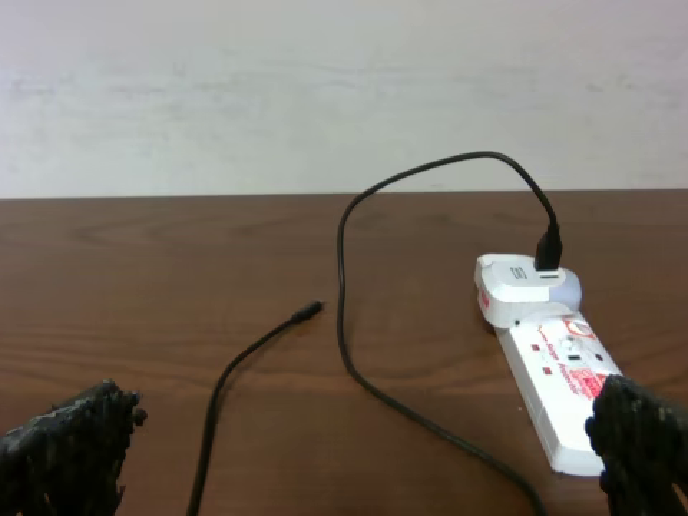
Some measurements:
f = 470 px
Q1. What lateral offset do the fingertips have to make up to be aligned with the white adapter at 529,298, in cm?
A1. 12.5 cm right.

Q2. From the fingertips, how far forward (along the gripper axis) is the white adapter, in cm?
A2. The white adapter: 21.7 cm.

Q3. Lateral offset direction of the black plug at 548,257 relative to the TCP: left or right?
A3. That's right.

Q4. how far forward must the claw go to be level with the black plug at 548,257
Answer in cm.
A4. About 23.8 cm.

